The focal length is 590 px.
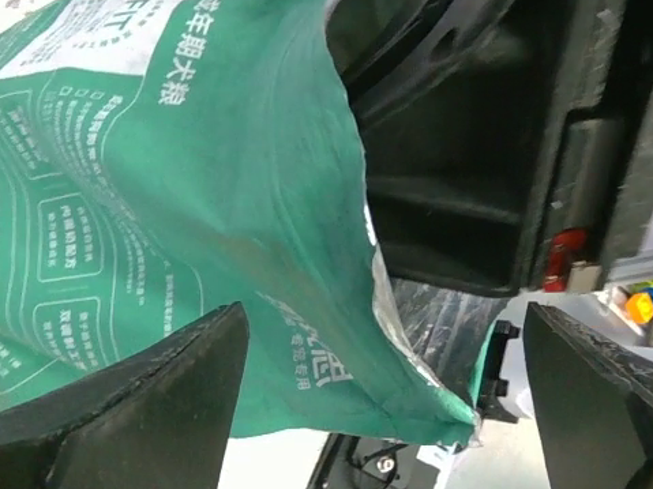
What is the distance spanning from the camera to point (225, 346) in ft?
0.434

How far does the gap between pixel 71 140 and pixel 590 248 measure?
138 mm

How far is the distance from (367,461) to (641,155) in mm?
477

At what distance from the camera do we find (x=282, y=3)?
0.156 meters

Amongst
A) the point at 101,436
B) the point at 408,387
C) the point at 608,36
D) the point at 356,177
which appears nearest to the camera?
the point at 101,436

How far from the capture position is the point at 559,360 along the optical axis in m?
0.115

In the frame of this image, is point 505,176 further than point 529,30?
Yes

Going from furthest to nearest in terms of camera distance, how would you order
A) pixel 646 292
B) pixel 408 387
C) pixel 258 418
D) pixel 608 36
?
pixel 646 292 > pixel 258 418 > pixel 408 387 > pixel 608 36

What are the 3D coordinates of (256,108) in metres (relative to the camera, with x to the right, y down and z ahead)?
(-0.016, -0.033, 0.144)

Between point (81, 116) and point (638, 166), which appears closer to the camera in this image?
point (638, 166)

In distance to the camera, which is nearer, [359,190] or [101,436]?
[101,436]

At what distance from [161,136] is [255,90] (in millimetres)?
29

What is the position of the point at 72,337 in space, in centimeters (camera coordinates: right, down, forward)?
(-7.6, 2.8, 18.6)

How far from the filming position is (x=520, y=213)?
0.130m

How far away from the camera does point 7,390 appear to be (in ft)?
0.732

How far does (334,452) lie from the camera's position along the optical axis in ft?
1.747

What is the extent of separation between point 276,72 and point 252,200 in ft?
0.101

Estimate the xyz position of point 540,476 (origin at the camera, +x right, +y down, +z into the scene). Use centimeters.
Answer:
(24.9, 27.0, 65.6)

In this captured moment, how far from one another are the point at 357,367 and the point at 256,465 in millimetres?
385

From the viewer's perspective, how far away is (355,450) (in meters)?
0.534

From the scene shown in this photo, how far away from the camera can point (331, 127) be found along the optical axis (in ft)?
0.410

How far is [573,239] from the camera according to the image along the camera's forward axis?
0.439ft

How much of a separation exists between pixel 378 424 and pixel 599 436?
0.265 feet
